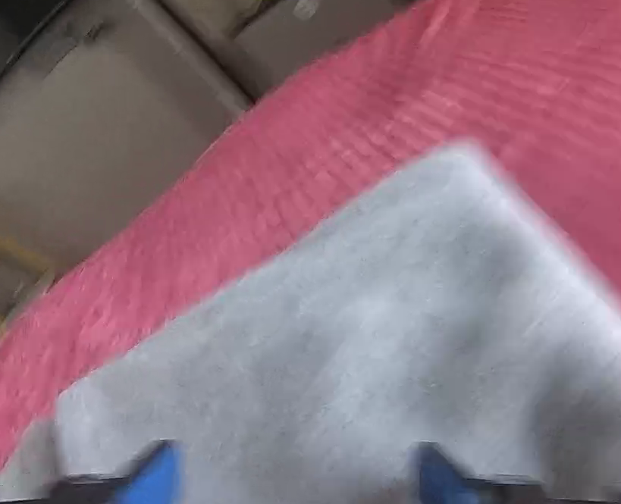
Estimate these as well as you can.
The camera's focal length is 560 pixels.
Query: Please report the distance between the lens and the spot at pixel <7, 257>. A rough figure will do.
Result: The spot at pixel <7, 257> sits about 206 centimeters away.
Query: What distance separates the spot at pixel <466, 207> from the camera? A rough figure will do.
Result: Approximately 24 centimeters.
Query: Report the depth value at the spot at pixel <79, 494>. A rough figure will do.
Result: Looks like 9 centimeters.
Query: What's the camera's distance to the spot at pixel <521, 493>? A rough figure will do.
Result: Approximately 9 centimeters.
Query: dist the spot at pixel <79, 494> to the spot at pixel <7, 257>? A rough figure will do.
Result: Around 229 centimeters.
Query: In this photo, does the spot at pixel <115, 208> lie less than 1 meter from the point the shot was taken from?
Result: No.
